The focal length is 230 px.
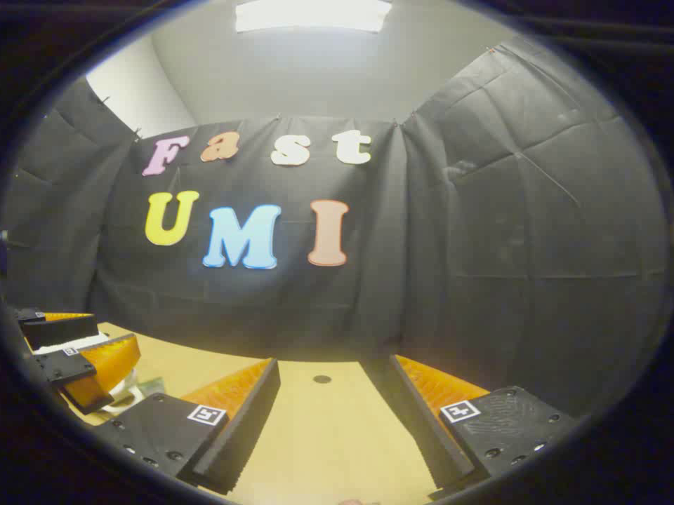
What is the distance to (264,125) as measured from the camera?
0.659 m

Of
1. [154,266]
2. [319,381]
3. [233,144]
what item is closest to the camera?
[319,381]

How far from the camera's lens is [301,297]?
2.065 ft

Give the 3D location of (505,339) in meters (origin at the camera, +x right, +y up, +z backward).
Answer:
(0.401, -0.229, -0.382)

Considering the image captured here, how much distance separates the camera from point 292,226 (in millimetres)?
644

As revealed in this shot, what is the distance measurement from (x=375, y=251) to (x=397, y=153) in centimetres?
40.9

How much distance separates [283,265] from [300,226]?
0.139 m

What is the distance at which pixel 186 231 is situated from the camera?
578 mm

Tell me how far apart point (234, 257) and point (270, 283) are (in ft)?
0.440

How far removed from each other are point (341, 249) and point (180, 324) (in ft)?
1.864

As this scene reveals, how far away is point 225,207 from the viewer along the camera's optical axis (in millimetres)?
610

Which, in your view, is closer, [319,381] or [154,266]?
[319,381]

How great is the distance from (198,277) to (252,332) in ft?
0.812

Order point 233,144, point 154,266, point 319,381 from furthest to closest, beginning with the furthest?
1. point 233,144
2. point 154,266
3. point 319,381

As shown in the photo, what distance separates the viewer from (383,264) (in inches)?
25.83

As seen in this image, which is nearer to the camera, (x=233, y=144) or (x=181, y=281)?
(x=181, y=281)

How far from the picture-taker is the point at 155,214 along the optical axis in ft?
1.773

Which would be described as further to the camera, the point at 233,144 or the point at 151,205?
the point at 233,144

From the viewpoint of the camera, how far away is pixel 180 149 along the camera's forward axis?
583mm

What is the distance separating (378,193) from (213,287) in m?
0.604

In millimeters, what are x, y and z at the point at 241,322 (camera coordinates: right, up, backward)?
(-277, -230, -583)

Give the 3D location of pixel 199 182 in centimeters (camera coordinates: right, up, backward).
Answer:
(-45.1, 26.6, -60.2)

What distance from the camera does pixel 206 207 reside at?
60.4cm
